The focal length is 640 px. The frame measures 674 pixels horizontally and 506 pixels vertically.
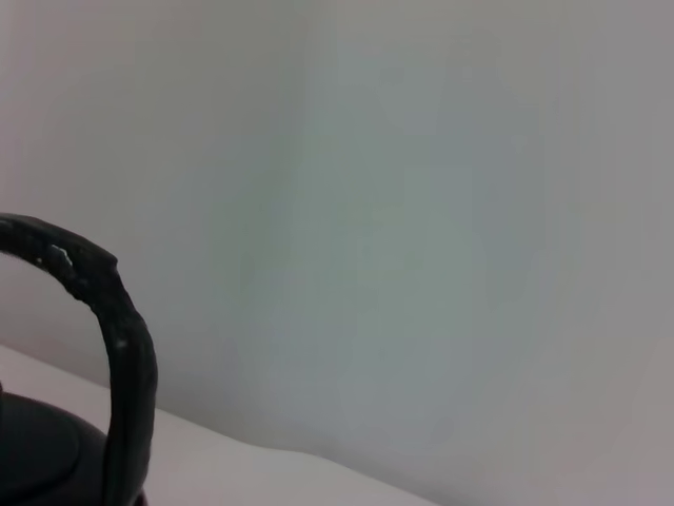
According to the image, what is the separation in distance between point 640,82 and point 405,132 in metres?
0.138

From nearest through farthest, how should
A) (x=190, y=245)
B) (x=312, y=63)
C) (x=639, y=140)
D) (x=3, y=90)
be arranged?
(x=639, y=140) < (x=312, y=63) < (x=190, y=245) < (x=3, y=90)

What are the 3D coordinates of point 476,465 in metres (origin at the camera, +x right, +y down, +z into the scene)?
(0.087, 0.138, 0.420)

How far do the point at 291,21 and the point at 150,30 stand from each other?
0.112 m

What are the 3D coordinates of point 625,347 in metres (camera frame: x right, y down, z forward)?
(0.169, 0.056, 0.387)

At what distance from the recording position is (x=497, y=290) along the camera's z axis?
40.5cm

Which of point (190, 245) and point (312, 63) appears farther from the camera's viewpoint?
point (190, 245)

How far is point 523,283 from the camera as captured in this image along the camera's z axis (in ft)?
1.310

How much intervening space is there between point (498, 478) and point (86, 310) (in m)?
0.330

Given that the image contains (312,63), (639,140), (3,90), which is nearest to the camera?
(639,140)

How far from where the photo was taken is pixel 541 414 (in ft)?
1.329

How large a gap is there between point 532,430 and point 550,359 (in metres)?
0.048

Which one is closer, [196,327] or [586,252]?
[586,252]

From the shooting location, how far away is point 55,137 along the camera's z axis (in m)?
0.503

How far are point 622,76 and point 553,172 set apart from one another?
0.214ft

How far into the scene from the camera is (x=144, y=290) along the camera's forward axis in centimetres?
48.6

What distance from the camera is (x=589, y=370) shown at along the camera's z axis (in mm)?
394

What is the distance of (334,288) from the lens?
43.8cm

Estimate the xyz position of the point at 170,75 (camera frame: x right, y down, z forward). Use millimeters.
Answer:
(-126, -130, 465)

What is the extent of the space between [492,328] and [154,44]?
31.3 cm

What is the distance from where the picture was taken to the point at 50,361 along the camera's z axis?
0.518m

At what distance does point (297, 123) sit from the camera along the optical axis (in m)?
0.436
